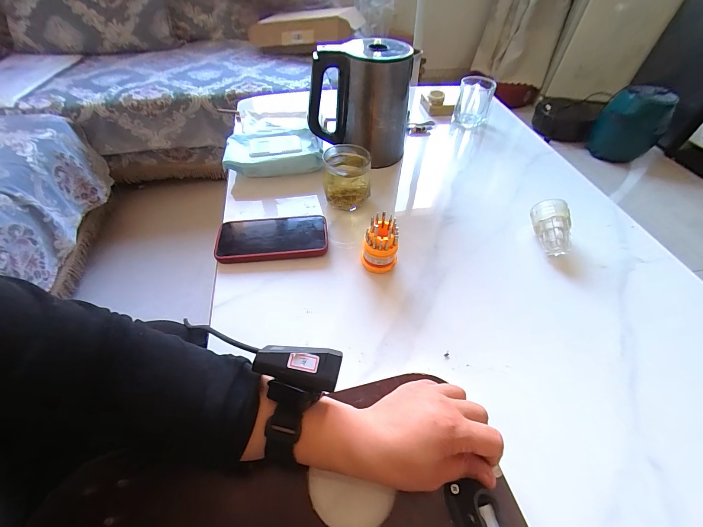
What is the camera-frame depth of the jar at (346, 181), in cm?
50.7
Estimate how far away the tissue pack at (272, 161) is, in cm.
58.2
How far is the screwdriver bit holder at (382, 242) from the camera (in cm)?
41.6
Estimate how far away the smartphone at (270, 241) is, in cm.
46.1
